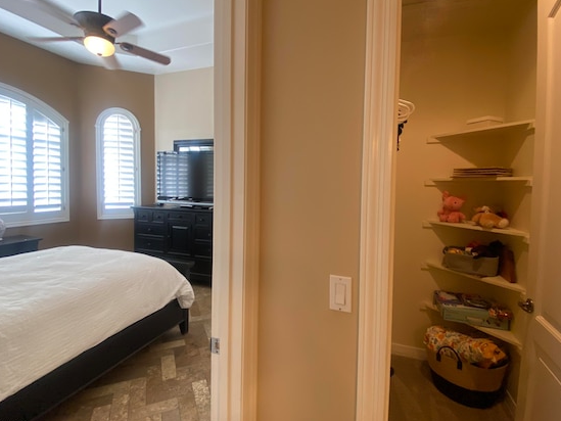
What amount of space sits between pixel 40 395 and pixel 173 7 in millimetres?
3536

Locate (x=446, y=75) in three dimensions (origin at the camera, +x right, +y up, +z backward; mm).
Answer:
(1264, 1037, -2111)

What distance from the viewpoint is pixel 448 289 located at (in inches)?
87.3

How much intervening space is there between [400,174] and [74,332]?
2519 millimetres

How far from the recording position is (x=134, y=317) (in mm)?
2008

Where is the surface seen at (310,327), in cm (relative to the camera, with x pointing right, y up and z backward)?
(9, -36, -86)

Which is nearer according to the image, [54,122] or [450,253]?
[450,253]

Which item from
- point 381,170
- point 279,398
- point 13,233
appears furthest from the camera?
point 13,233

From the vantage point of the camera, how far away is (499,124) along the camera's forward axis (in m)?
1.88

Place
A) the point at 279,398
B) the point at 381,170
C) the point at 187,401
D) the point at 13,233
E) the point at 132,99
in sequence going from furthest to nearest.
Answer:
the point at 132,99 > the point at 13,233 > the point at 187,401 > the point at 279,398 > the point at 381,170

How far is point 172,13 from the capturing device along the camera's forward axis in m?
3.04

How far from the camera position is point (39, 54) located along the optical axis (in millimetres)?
3497

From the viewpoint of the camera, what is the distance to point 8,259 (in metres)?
2.24

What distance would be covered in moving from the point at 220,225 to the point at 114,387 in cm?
186

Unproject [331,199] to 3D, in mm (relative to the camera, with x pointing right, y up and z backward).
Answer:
(151, 33, -820)

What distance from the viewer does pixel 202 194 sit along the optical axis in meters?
4.12

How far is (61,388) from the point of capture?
62.0 inches

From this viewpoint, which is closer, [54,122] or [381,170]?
[381,170]

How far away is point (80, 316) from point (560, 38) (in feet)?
9.00

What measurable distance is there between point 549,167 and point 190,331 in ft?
9.26

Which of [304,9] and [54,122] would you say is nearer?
[304,9]

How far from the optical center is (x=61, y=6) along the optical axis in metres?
2.92

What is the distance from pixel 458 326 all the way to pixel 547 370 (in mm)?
1117
